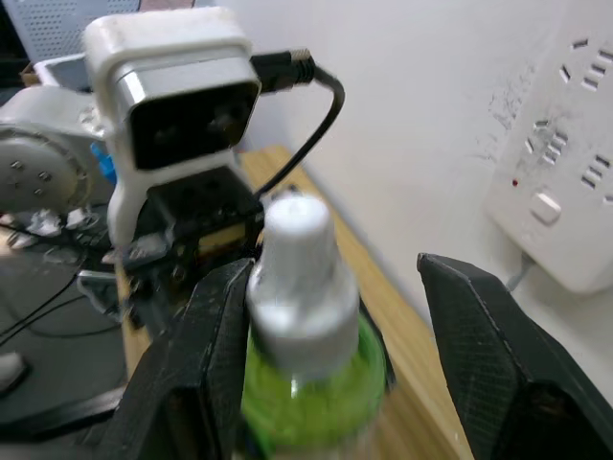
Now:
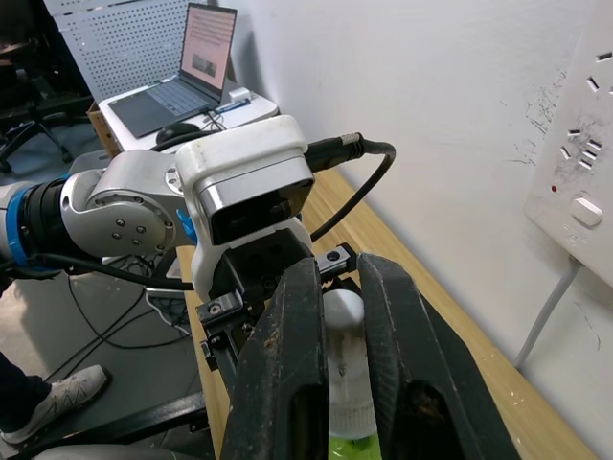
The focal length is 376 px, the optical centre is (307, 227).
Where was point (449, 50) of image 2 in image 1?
[418, 36]
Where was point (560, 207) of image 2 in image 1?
[520, 202]
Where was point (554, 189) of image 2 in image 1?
[514, 183]
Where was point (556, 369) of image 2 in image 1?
hidden
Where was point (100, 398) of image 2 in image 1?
[14, 390]
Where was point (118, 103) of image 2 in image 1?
[58, 66]
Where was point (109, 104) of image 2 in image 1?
[47, 67]
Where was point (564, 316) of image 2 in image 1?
hidden
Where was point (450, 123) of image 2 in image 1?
[413, 113]
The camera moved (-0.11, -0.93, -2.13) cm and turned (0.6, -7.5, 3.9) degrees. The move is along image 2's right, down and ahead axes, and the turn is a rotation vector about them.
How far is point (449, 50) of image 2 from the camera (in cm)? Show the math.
Match in image 1: (418, 36)
Lens distortion: small
With the camera's turn undone = (418, 36) rotated by (-0.6, 7.5, -3.9) degrees = (459, 23)
Shift in y = 23 − 50 = -27 px
Pixels from centre = 23 − 227 = -204 px
Depth = (focal length × move down − pixels from centre × move ahead) / shift = (376 × (-0.93) − (-204) × (-2.13)) / (-27) = (-349.68 − 434.52) / (-27) = -784.2 / (-27) = 29.0 cm
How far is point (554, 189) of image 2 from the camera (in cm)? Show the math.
Match in image 1: (514, 183)
Lens distortion: small
With the camera's turn undone = (514, 183) rotated by (-0.6, 7.5, -3.9) degrees = (579, 166)
Shift in x = 579 − 554 = 25 px
Pixels from centre = 579 − 307 = 272 px
Depth = (focal length × move right − pixels from centre × move ahead) / shift = (376 × (-0.11) − 272 × (-2.13)) / 25 = (-41.36 − (-579.36)) / 25 = 538 / 25 = 21.5 cm
